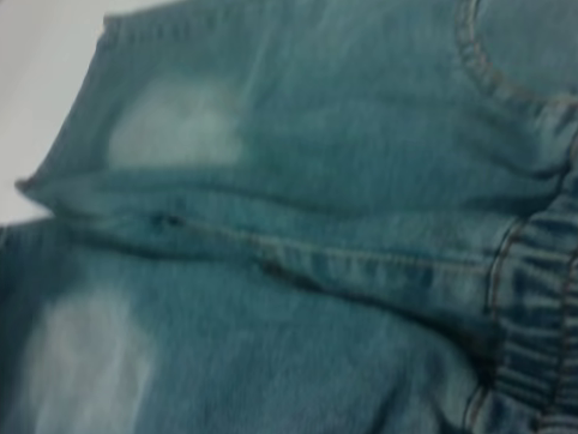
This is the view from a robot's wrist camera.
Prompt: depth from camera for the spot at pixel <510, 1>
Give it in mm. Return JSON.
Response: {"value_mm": 310}

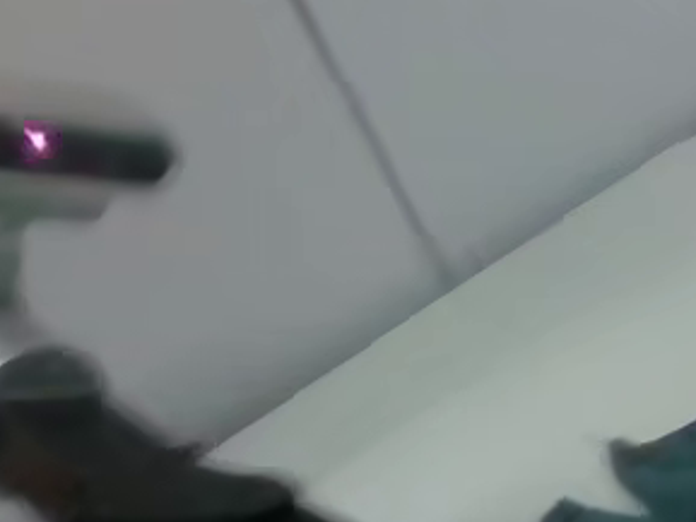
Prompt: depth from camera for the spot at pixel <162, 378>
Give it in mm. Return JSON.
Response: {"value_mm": 892}

